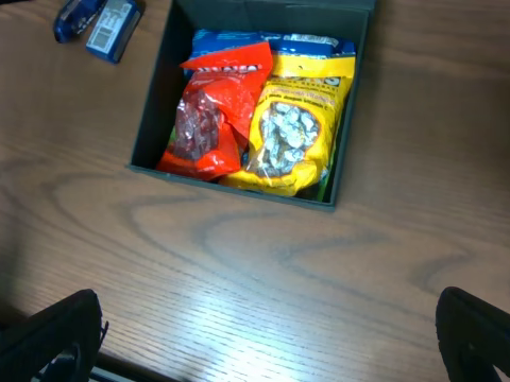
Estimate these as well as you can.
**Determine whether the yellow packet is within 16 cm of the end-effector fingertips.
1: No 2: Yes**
1

